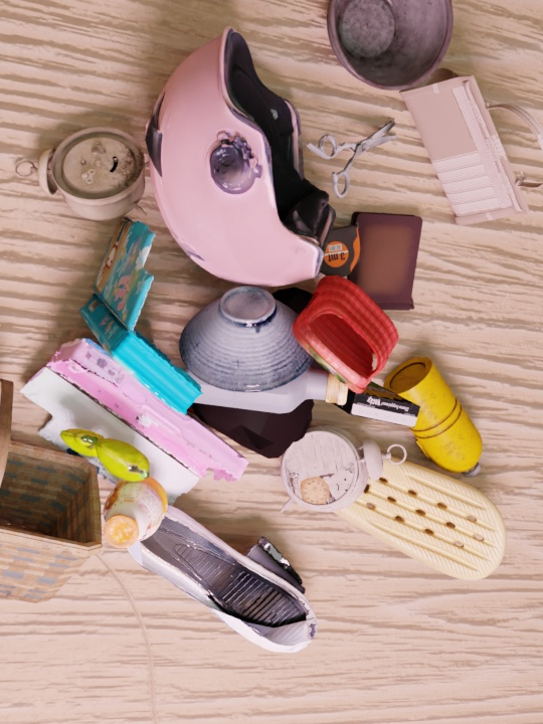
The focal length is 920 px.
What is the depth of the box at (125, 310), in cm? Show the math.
Endpoints: (125, 218), (183, 412)
Actual size ≈ 19.9 cm
Size in pixels = √((183 - 125)² + (412 - 218)²) = 202 px
Distance from the camera = focal length · actual size / size in pixels = 920 · 19.9 / 202 = 90.6 cm
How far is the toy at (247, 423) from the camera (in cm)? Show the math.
Endpoints: (311, 295), (211, 429)
Actual size ≈ 18.4 cm
Size in pixels = √((311 - 211)² + (429 - 295)²) = 167 px
Distance from the camera = focal length · actual size / size in pixels = 920 · 18.4 / 167 = 101.4 cm
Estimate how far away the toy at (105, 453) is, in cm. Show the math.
Endpoints: (68, 428), (147, 478)
Actual size ≈ 9.7 cm
Size in pixels = √((147 - 68)² + (478 - 428)²) = 93 px
Distance from the camera = focal length · actual size / size in pixels = 920 · 9.7 / 93 = 96.0 cm
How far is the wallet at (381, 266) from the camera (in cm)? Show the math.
Endpoints: (385, 213), (385, 310)
Actual size ≈ 11.6 cm
Size in pixels = 310 - 213 = 97 px
Distance from the camera = focal length · actual size / size in pixels = 920 · 11.6 / 97 = 110.0 cm
